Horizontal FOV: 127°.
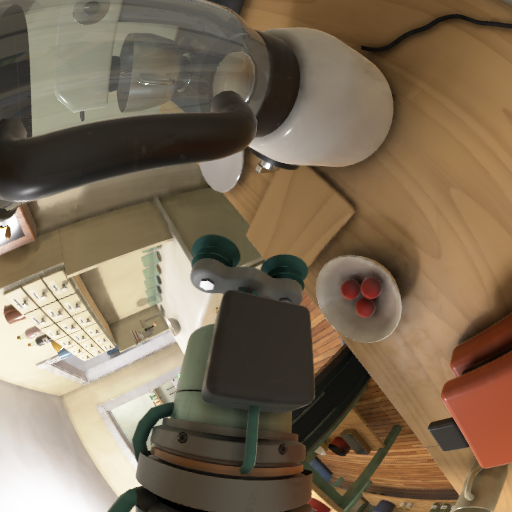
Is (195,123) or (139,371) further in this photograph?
(139,371)

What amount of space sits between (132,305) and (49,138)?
76.16 inches

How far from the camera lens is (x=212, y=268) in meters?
0.127

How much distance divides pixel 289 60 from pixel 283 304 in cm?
16.9

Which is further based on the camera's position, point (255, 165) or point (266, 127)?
point (255, 165)

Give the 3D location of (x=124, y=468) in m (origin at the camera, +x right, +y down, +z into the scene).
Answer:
(-1.839, 2.971, 1.863)

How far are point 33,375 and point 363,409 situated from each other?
321.0 cm

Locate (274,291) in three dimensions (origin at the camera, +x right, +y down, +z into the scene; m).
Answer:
(0.011, 0.021, 0.134)

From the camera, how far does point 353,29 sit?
0.596ft

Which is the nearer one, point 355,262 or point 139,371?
point 355,262

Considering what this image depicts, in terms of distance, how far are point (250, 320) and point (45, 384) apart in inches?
129.54

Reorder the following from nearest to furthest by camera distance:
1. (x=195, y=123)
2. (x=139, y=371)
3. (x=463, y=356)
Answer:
(x=195, y=123), (x=463, y=356), (x=139, y=371)

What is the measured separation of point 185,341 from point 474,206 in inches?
65.68

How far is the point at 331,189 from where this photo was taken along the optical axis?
0.308 meters

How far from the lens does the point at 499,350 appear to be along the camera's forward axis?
0.459 feet

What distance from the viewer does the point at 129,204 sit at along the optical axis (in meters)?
0.982

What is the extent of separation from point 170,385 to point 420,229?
21.889 ft

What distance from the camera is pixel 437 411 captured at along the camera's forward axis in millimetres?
251

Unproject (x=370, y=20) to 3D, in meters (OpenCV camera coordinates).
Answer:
(0.148, -0.304, 0.158)

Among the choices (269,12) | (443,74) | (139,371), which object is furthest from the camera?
(139,371)

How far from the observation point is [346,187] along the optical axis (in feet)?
0.976

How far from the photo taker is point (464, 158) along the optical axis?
0.163 m

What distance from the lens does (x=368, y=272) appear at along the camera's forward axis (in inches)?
12.15
